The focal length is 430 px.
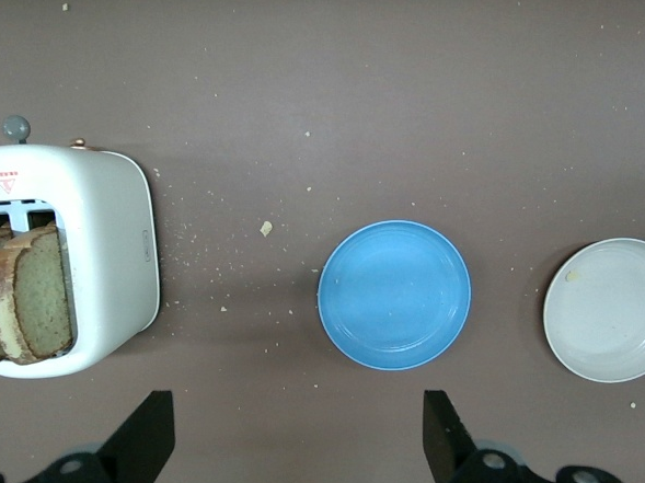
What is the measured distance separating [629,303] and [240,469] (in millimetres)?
584

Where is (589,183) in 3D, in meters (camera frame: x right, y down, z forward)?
(0.356, -0.077, 0.557)

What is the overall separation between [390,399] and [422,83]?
42.3cm

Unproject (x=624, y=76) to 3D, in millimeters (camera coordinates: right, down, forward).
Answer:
(393, -215, 542)

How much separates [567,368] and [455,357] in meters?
0.148

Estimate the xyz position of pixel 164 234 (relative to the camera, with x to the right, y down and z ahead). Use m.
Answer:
(-0.204, -0.009, 0.550)

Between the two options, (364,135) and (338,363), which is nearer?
(364,135)

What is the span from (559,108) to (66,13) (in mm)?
630

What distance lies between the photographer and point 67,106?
1.732 ft

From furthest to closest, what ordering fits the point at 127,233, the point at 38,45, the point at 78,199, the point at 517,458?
the point at 517,458
the point at 38,45
the point at 127,233
the point at 78,199

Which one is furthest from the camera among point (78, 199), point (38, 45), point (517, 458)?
point (517, 458)

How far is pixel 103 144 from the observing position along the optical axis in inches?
21.04

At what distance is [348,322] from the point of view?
0.564 meters

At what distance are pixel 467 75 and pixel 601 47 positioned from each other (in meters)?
0.179

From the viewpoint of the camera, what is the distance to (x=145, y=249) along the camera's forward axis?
503 millimetres

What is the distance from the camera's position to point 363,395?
0.584 metres

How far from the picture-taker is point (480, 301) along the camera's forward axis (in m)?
0.572

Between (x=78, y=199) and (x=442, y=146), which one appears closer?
(x=78, y=199)

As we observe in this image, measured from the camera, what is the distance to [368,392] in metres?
0.584

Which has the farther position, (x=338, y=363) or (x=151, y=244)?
(x=338, y=363)

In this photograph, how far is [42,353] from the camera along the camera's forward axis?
35.3cm

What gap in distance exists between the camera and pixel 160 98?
0.530 metres

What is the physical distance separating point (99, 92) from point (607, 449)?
84.4cm
